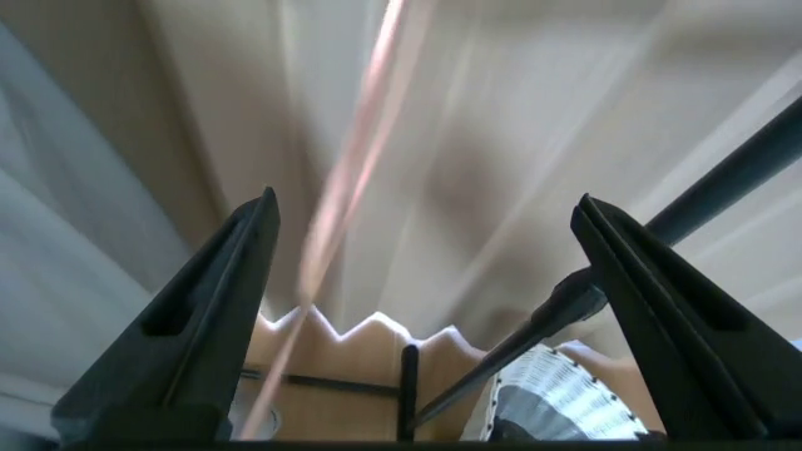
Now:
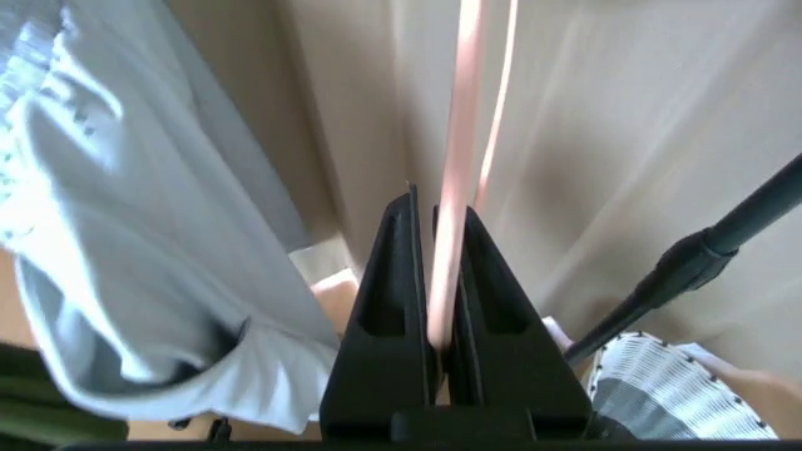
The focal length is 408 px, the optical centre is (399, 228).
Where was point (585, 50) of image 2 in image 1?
[487, 64]
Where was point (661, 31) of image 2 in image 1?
[555, 50]
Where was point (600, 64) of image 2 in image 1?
[501, 78]
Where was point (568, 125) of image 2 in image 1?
[472, 137]
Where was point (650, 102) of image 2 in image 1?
[547, 117]
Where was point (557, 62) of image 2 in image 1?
[460, 74]
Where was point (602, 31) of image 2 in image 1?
[502, 46]
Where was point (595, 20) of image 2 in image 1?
[496, 35]
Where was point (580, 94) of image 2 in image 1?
[483, 107]
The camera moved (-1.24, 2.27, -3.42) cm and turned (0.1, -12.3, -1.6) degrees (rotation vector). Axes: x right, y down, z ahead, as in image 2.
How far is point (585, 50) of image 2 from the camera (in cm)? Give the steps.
Match in image 1: (487, 64)
Lens distortion: small
With the camera's turn undone = (487, 64) rotated by (-0.1, 12.3, 1.6) degrees = (590, 57)
Disparity in y = 57 − 50 = 7 px, too small to triangulate
Depth by eye ≈ 48.8 cm
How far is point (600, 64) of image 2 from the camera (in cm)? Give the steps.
Match in image 1: (501, 78)
Lens distortion: small
With the camera's turn undone = (501, 78) rotated by (-0.1, 12.3, 1.6) degrees = (606, 71)
Disparity in y = 71 − 64 = 7 px, too small to triangulate
Depth by eye ≈ 49.7 cm
